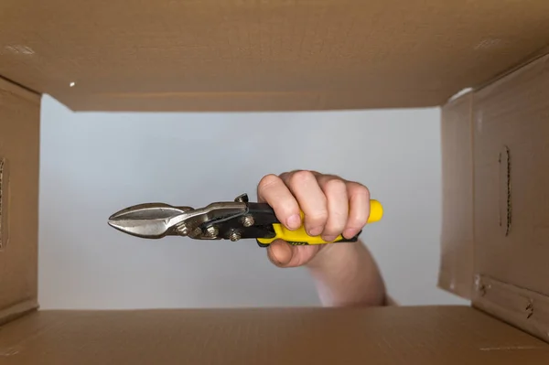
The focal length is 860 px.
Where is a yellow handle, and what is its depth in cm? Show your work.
Pixel: (317, 240)
Edge pixels: (259, 242), (382, 215)
Size in the image = sqrt((382 - 259)**2 + (242 - 215)**2) = 126 px
Real size ~ 11.9 cm
Distance from the camera = focal length * real size / size in the image = 860 * 11.9 / 126 = 81.2 cm
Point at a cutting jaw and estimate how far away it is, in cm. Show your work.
Pixel: (174, 220)
Edge pixels: (108, 223), (247, 210)
Size in the image = sqrt((247 - 108)**2 + (223 - 210)**2) = 140 px
Real size ~ 12.3 cm
Distance from the camera = focal length * real size / size in the image = 860 * 12.3 / 140 = 75.6 cm
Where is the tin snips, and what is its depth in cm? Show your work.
Pixel: (219, 221)
Edge pixels: (109, 219), (378, 219)
Size in the image = 378 - 109 = 269 px
Real size ~ 23.9 cm
Distance from the camera = focal length * real size / size in the image = 860 * 23.9 / 269 = 76.4 cm
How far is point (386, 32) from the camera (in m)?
0.754
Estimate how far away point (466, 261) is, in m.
1.021
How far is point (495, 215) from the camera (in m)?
0.933
